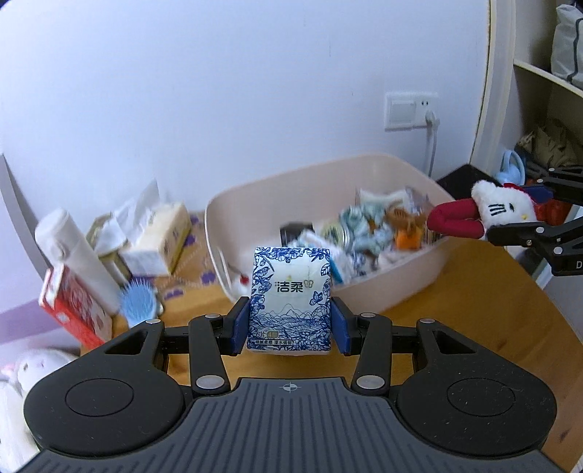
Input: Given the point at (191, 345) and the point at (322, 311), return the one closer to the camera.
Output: point at (191, 345)
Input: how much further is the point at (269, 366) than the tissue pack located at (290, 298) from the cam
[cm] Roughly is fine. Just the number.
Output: 16
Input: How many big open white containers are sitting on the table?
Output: There is one.
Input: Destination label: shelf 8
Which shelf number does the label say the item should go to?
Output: Shelf 8
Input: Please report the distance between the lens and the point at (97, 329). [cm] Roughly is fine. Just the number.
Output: 29
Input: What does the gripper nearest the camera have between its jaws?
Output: It is holding a white item with a blue pattern and a grey label.
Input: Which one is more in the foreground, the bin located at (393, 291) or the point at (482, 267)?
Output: bin located at (393, 291)
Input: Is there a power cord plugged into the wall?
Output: Yes, a cord is plugged into the wall.
